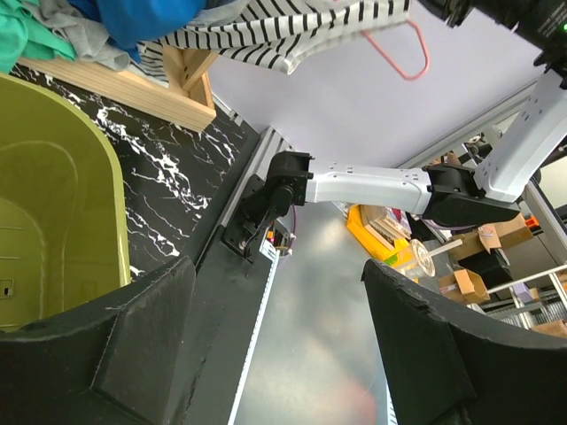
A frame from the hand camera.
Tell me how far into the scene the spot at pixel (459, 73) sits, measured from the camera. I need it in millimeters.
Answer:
722 millimeters
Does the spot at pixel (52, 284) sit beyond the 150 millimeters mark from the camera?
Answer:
yes
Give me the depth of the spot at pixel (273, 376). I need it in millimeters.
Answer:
506 millimeters
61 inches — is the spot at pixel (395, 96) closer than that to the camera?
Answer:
yes
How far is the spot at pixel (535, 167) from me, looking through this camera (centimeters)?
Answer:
46.5 centimeters
